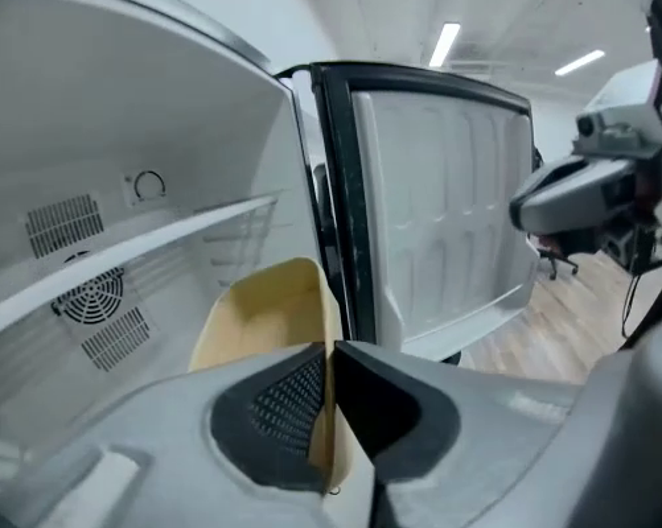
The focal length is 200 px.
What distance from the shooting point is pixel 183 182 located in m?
0.240

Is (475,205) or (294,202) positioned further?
(475,205)

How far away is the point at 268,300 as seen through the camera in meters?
0.179

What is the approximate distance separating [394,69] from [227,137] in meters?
0.216

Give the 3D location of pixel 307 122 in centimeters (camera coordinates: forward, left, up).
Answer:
(18.7, 2.7, 15.6)

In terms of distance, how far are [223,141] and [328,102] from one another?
0.136 m

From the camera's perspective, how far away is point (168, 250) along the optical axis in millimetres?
249

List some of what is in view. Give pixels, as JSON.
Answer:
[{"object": "thin tan wall", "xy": [259, 318]}, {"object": "wire shelf", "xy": [111, 255]}]

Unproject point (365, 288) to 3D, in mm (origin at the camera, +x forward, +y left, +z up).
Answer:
(256, -44, -32)

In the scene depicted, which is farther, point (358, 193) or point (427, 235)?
point (427, 235)

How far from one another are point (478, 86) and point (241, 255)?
0.436m

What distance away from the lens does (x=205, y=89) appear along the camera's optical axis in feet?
0.368

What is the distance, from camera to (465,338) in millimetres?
307

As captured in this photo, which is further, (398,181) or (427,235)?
(427,235)

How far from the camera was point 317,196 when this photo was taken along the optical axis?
223 millimetres

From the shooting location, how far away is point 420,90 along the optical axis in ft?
0.587

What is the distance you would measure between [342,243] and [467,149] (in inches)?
9.08

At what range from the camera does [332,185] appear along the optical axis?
20.6cm
